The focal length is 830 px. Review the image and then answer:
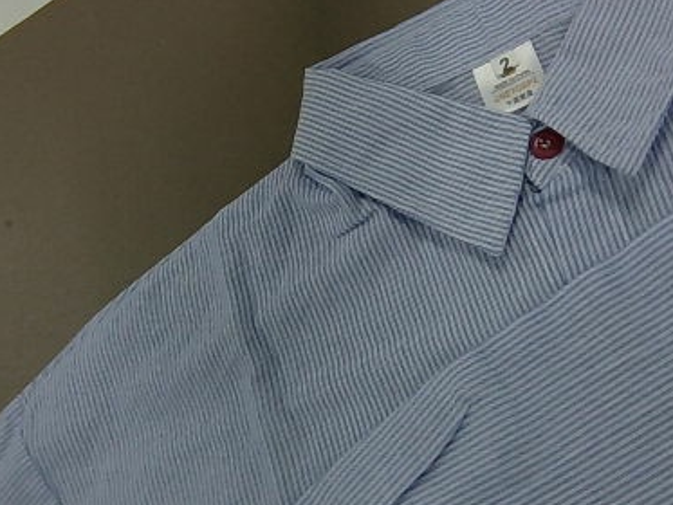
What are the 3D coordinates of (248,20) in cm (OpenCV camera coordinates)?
(-4.2, -11.1, 40.2)

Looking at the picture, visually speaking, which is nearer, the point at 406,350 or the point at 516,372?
the point at 516,372

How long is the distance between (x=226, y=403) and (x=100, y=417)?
67 mm

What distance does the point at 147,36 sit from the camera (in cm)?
43.0

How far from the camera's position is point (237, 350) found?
355 millimetres

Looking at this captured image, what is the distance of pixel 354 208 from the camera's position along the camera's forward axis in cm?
34.3

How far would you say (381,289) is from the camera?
336 mm

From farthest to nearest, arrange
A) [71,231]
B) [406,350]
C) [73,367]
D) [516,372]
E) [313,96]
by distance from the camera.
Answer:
[71,231] → [73,367] → [313,96] → [406,350] → [516,372]

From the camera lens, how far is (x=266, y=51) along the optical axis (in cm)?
39.3

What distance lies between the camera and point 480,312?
1.024ft

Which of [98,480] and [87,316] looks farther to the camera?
[87,316]

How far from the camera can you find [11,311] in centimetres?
42.9

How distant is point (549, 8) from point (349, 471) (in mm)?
198

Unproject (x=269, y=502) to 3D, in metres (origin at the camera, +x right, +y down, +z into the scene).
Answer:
(-0.027, 0.100, 0.336)

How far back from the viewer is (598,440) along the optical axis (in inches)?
11.06

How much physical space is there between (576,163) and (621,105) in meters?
0.026

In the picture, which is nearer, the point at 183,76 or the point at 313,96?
the point at 313,96

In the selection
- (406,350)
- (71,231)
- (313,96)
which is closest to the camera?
(406,350)

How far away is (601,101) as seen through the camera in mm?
304

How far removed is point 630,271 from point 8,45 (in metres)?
0.367

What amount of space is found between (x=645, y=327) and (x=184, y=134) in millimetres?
231

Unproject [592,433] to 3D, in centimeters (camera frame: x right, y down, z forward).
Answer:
(8.8, 6.2, 28.2)

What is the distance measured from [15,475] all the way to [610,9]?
326 mm
